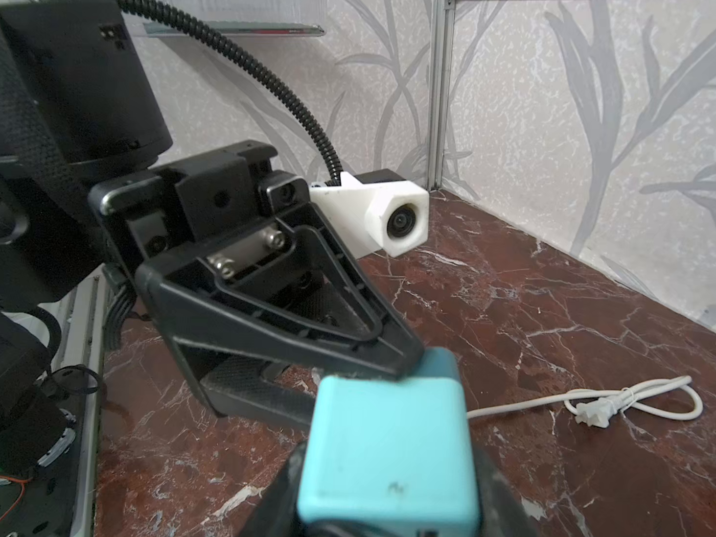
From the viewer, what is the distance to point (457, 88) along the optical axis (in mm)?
719

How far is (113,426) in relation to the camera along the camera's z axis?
1.281ft

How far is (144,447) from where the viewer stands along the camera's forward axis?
36.7cm

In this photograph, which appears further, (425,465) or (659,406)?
(659,406)

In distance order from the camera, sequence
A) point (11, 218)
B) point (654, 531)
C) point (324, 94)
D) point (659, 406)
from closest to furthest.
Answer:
point (11, 218), point (654, 531), point (659, 406), point (324, 94)

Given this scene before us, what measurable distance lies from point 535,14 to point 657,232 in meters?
0.385

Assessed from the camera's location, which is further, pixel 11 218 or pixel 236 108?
pixel 236 108

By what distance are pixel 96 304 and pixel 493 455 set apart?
2.011 ft

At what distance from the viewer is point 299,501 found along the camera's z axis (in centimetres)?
7.1

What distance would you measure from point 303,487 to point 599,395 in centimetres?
40.3

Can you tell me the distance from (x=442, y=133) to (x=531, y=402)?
63.1cm

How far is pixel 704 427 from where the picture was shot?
1.053 ft

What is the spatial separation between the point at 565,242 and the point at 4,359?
76.2 cm

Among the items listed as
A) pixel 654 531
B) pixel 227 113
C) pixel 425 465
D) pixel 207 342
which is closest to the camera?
pixel 425 465

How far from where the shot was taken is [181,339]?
0.365 feet

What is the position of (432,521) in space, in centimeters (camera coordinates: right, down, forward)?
(1.5, 4.8, 6.6)

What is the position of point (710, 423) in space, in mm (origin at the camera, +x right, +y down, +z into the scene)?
(375, 154, 322)

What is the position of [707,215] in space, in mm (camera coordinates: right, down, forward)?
(473, -67, 411)

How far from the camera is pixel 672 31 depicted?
39.0 centimetres

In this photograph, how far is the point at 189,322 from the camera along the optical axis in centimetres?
10.6

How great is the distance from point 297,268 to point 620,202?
1.927ft

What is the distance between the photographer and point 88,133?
0.442 ft

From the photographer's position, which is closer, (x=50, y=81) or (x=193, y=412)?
(x=50, y=81)
